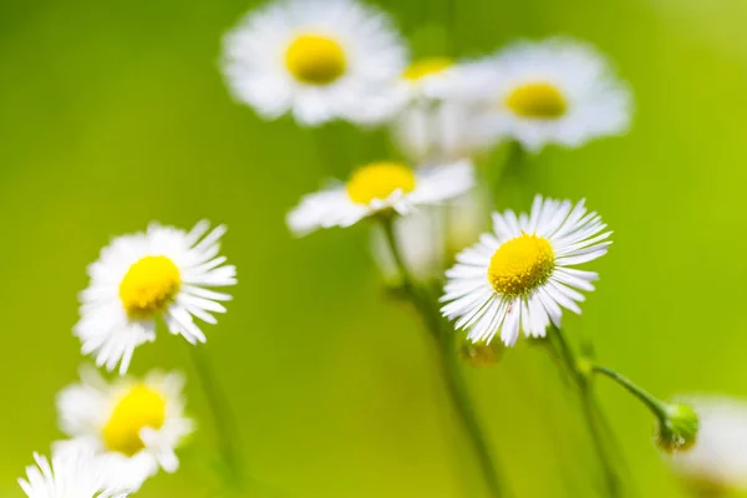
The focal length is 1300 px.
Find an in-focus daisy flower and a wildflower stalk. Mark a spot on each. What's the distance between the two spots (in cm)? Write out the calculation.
In-focus daisy flower: pixel (380, 193), depth ≈ 13.3 cm
Wildflower stalk: pixel (220, 418), depth ≈ 13.2 cm
Gap in the image plane ≈ 2.8 cm
Depth gap = 13.3 - 13.2 = 0.1 cm
Straight-line distance = sqrt(gap in the image plane^2 + depth gap^2) = sqrt(2.8^2 + 0.1^2) = 2.8 cm
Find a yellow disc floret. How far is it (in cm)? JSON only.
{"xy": [133, 420], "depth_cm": 13.3}
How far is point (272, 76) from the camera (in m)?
0.162
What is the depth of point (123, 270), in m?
0.134
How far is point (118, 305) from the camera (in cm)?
13.1
